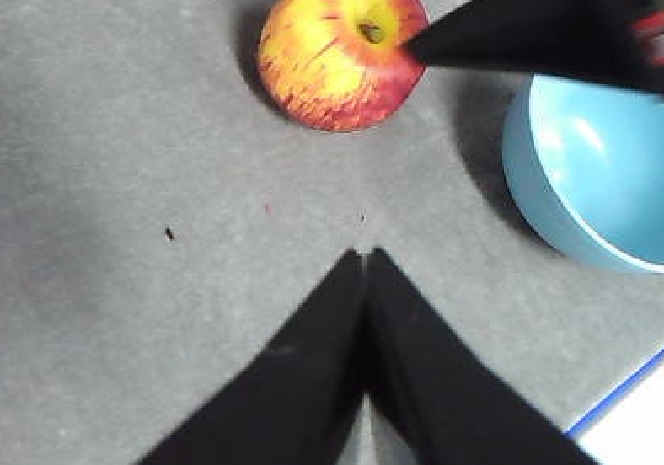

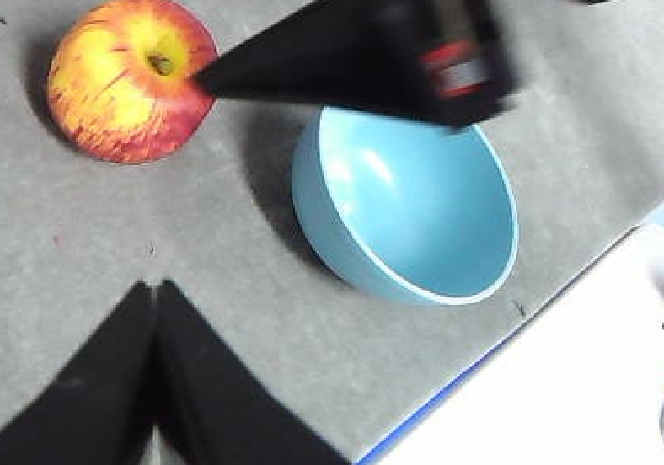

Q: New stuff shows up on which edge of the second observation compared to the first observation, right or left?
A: right
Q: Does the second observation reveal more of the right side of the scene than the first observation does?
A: yes
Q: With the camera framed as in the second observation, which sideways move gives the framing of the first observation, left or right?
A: left
